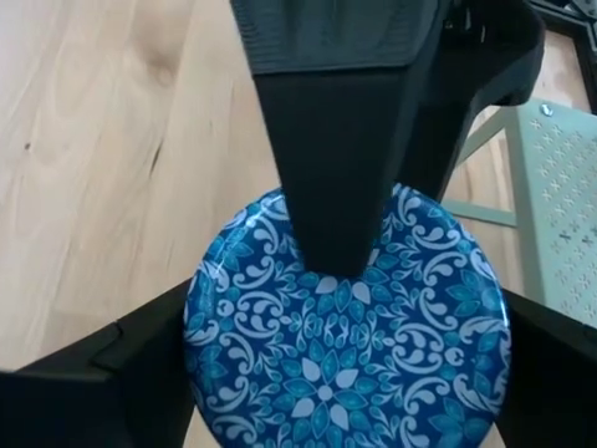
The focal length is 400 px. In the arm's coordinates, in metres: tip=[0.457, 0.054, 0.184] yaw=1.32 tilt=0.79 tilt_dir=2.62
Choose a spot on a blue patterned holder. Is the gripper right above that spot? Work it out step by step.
Blue patterned holder: at (335, 362)
Where the gripper would land: (340, 290)
Error right in the image: about -0.011 m
Error up in the image: about -0.020 m
Image right, in the arm's axes = (cos(yaw), sin(yaw)) = (cos(1.32), sin(1.32)) = (0.248, 0.969)
Image up, in the arm's axes = (-sin(yaw), cos(yaw)) = (-0.969, 0.248)
Move = error right * image right + error up * image up = -0.011 * (0.248, 0.969) + (-0.020) * (-0.969, 0.248) = (0.017, -0.016) m
Target = tip + move = (0.457, 0.054) + (0.017, -0.016) = (0.474, 0.038) m
Distance to move = sqrt(0.017^2 + (-0.016)^2) = 0.023 m
Lined up (within 0.02 m)? 0.023 >= 0.02, so no
